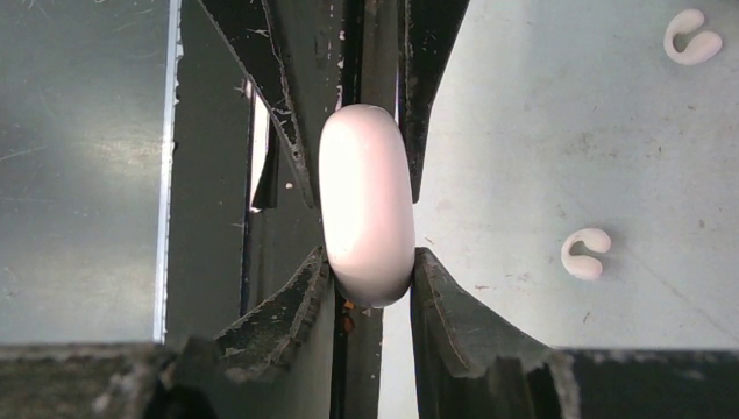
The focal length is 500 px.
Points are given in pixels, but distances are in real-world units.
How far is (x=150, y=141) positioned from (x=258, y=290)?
0.129 metres

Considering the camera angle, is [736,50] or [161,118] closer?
[736,50]

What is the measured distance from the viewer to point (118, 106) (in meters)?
0.355

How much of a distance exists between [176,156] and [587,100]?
260mm

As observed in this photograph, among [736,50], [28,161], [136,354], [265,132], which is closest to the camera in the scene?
[136,354]

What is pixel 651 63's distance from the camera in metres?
0.260

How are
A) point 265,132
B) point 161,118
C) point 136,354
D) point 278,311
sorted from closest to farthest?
point 136,354 < point 278,311 < point 265,132 < point 161,118

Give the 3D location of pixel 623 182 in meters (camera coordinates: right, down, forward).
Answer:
(0.136, -0.015, 0.265)

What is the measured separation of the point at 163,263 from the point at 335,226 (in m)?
0.263

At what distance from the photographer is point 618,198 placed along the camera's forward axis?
0.266m

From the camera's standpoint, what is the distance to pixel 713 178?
253mm

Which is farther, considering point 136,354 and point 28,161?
point 28,161

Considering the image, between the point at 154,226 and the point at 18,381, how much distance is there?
337mm

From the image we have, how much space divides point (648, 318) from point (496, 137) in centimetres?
12.6

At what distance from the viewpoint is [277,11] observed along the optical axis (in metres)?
0.117

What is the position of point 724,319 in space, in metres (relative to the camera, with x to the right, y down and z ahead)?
(0.181, 0.056, 0.253)

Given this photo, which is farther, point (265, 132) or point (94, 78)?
point (94, 78)

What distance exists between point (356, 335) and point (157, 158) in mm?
181

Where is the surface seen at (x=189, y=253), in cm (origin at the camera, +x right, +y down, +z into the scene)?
(-12.1, 2.9, 33.9)

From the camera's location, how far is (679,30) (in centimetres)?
24.9

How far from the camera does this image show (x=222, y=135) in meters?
0.330

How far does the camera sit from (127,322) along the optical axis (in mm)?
356

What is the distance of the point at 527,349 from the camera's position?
72 millimetres
